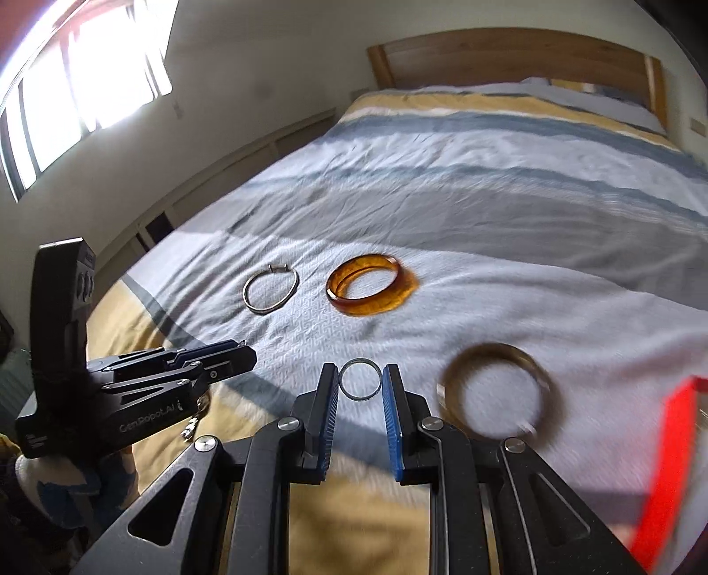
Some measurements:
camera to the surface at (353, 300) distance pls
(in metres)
0.232

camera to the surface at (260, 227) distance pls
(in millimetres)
427

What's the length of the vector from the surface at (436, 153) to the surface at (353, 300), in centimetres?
44.0

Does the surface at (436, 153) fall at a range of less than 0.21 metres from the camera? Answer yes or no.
No.

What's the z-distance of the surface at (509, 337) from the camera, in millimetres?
173

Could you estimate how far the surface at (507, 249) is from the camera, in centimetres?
23.4

